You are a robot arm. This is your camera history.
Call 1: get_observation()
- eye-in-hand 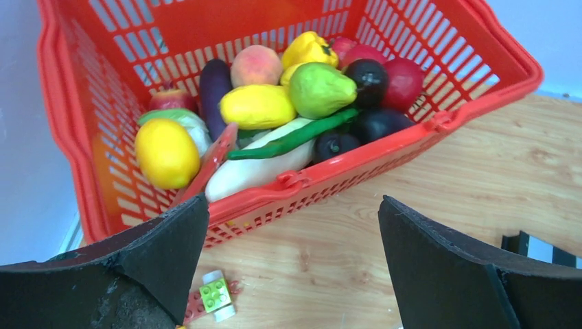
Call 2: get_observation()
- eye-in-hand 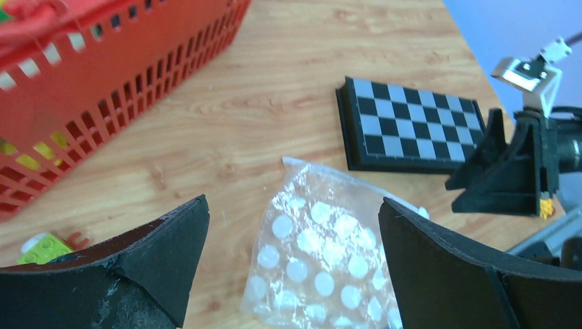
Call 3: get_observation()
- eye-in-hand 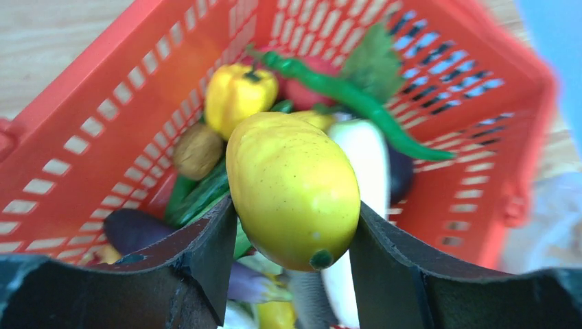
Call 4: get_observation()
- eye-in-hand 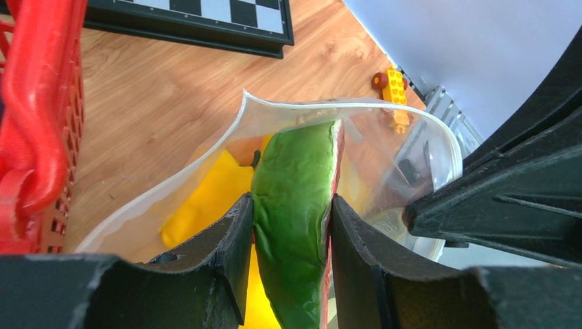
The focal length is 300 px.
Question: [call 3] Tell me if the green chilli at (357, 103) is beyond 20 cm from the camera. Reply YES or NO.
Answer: YES

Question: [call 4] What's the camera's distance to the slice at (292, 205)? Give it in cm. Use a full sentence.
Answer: The slice at (292, 205) has a depth from the camera of 12.9 cm.

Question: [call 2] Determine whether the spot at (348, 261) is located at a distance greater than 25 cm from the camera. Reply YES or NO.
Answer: YES

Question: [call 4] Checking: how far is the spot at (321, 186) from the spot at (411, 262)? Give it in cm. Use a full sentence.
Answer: The estimated distance from the spot at (411, 262) to the spot at (321, 186) is 6.1 cm.

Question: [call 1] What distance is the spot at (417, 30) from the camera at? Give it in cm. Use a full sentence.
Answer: The camera sees the spot at (417, 30) at a depth of 42.1 cm.

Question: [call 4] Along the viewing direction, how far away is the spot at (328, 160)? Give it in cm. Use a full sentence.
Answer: Seen from the camera, the spot at (328, 160) lies at a depth of 13.1 cm.

